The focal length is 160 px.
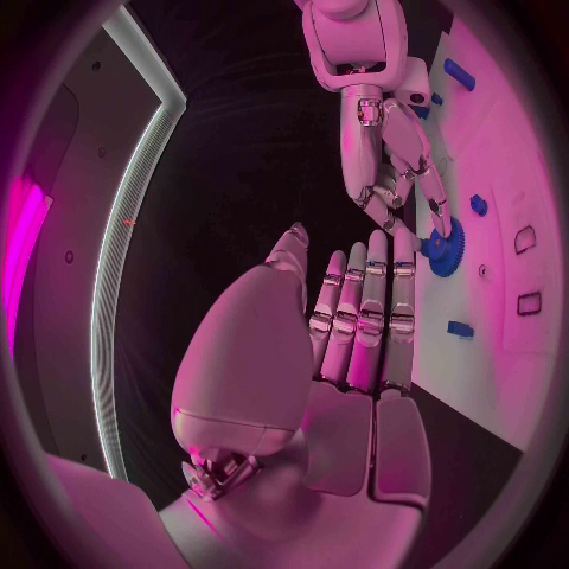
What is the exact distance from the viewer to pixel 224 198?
0.719 metres

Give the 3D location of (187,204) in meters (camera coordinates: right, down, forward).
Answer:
(-0.558, -0.362, 0.768)

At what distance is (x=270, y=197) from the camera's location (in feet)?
2.201

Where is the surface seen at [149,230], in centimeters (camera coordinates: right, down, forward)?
(-90.5, -28.7, 81.7)

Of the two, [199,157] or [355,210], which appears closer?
[355,210]

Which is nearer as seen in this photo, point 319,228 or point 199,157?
point 319,228

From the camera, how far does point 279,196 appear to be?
2.180 feet

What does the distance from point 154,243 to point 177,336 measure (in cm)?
50.1

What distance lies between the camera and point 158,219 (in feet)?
2.661

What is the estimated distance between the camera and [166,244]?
0.764 meters

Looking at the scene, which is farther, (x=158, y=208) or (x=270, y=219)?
(x=158, y=208)

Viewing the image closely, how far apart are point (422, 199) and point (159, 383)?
3.948ft

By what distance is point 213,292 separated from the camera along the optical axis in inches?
26.30

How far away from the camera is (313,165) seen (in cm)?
65.5

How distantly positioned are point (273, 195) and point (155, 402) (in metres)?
1.118

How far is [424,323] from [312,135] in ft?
2.680

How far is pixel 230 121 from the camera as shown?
31.83 inches

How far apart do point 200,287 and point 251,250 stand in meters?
0.281

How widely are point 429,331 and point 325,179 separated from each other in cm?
62.4

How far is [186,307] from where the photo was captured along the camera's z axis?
689mm

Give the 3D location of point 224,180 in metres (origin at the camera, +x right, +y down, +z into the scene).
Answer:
(-0.323, -0.431, 0.736)
